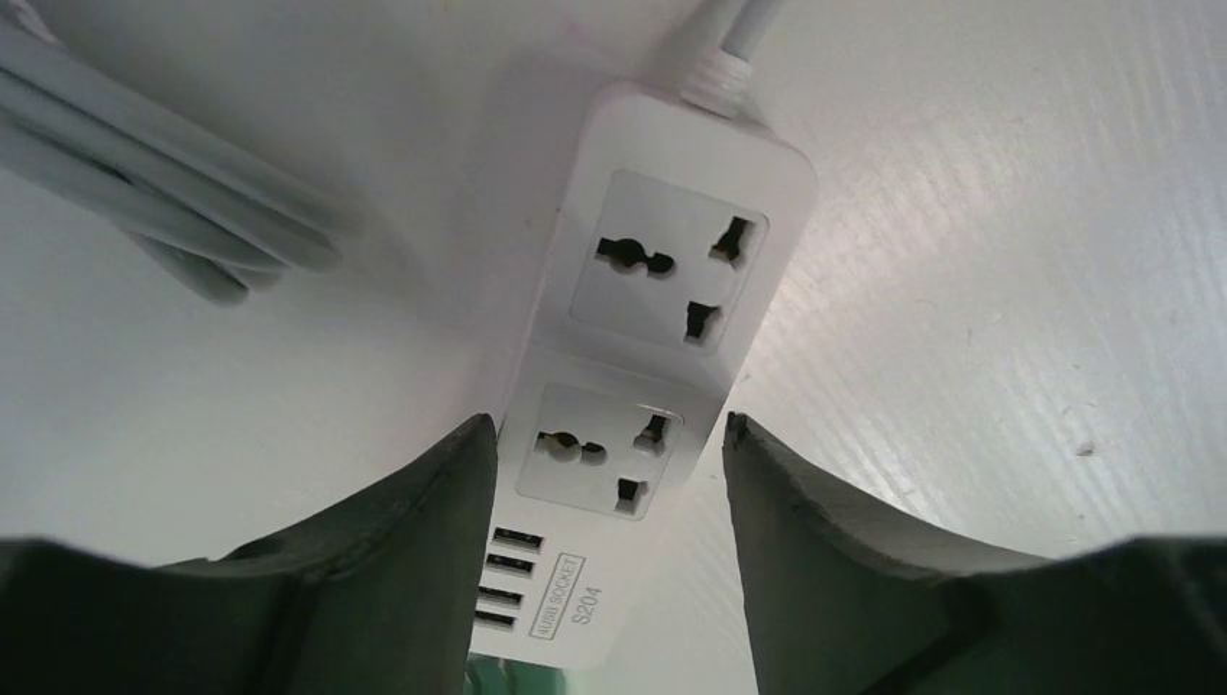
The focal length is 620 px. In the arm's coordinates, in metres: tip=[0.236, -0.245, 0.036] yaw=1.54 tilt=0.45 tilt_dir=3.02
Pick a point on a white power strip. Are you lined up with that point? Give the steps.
White power strip: at (683, 213)
Where the gripper would land: (610, 423)
Gap right in the picture ~ 0.015 m
Gap up in the picture ~ 0.051 m
Picture right, in the arm's axes = (cos(yaw), sin(yaw)) = (cos(1.54), sin(1.54)) = (0.031, 1.000)
Picture up, in the arm's axes = (-sin(yaw), cos(yaw)) = (-1.000, 0.031)
Move = gap right * picture right + gap up * picture up = 0.015 * (0.031, 1.000) + 0.051 * (-1.000, 0.031) = (-0.051, 0.017) m
New position = tip + move = (0.236, -0.245) + (-0.051, 0.017) = (0.185, -0.228) m
Distance to move = sqrt((-0.051)**2 + 0.017**2) = 0.054 m
Lined up (within 0.02 m)? 0.054 >= 0.02, so no
